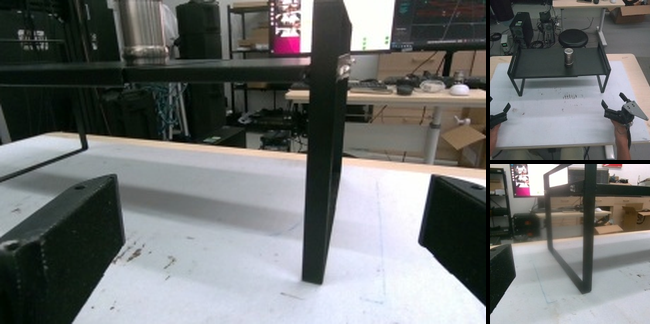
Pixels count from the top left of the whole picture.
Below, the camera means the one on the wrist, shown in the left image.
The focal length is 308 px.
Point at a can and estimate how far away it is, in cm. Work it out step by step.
Location: (141, 29)
Edges: (122, 32), (163, 28)
Size in pixels = sqrt((163 - 122)**2 + (32 - 28)**2) = 41 px
Physical size ~ 3.6 cm
Depth = focal length * physical size / size in pixels = 308 * 3.6 / 41 = 27.0 cm
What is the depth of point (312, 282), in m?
0.216
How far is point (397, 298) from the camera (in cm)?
20.1
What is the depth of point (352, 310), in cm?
19.3
